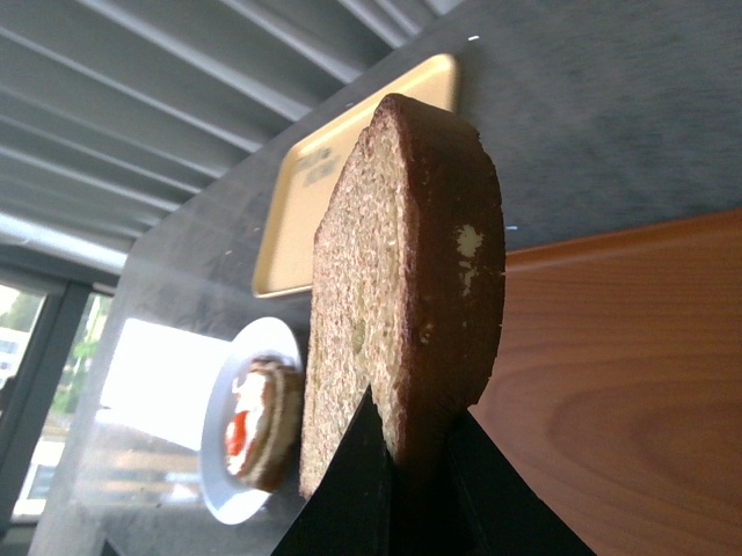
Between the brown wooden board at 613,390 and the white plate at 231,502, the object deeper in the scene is the white plate.
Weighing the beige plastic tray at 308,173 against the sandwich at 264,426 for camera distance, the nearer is the sandwich.
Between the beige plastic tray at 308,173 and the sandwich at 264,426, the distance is 13.6 inches.
